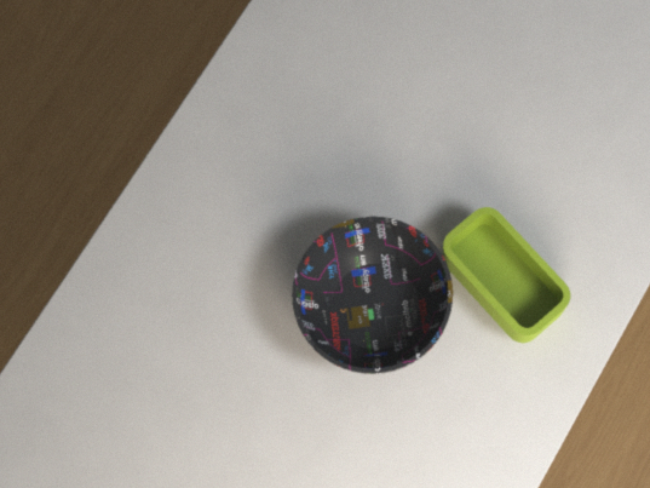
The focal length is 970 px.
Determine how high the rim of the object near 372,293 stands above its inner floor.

about 5.9 cm

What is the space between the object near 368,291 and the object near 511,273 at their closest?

about 0.8 cm

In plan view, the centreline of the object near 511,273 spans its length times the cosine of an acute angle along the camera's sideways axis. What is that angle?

about 50°

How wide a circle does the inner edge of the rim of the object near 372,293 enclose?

about 15.5 cm

